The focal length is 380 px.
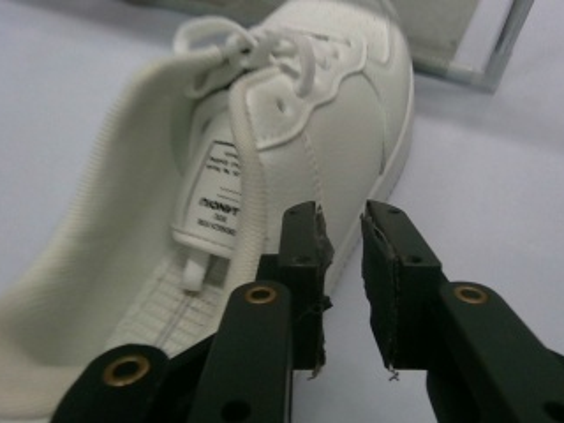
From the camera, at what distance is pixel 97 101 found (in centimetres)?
28.7

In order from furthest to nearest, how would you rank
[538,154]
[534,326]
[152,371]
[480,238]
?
[538,154], [480,238], [534,326], [152,371]

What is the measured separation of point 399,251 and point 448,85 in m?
0.212

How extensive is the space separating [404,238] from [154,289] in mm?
136

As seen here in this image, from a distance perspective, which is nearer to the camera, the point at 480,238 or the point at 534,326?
the point at 534,326

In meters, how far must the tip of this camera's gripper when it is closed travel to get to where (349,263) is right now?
0.089

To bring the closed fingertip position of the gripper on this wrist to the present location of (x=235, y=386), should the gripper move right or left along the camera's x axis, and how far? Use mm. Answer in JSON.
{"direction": "left", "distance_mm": 23}

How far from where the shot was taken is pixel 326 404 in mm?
167

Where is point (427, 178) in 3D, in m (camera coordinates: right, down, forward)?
(0.084, -0.019, 0.216)

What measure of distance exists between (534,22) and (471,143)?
13.2 centimetres

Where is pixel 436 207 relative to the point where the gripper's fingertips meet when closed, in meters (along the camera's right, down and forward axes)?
(0.069, -0.011, 0.095)

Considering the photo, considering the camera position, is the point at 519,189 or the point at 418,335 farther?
the point at 519,189

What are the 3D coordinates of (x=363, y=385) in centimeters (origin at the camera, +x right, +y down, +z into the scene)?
(3.7, 7.8, 16.8)

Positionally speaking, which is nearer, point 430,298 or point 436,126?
point 430,298

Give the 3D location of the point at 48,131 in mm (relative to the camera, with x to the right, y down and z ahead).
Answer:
(-163, -56, 278)

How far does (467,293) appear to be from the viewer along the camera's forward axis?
72 millimetres

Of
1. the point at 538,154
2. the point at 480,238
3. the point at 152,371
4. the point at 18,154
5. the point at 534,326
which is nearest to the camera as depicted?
the point at 152,371

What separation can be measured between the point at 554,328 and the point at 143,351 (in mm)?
184

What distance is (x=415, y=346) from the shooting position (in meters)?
0.078

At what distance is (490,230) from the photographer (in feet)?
0.641

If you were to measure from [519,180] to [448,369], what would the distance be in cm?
18.0

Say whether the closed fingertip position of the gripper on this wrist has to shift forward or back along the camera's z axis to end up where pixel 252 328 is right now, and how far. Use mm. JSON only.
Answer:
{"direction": "back", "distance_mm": 48}

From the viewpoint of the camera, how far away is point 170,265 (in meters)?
0.187

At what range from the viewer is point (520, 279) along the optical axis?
0.181 m

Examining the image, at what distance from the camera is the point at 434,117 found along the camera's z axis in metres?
0.237

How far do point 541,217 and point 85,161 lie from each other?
0.277 m

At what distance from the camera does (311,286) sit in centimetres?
7.7
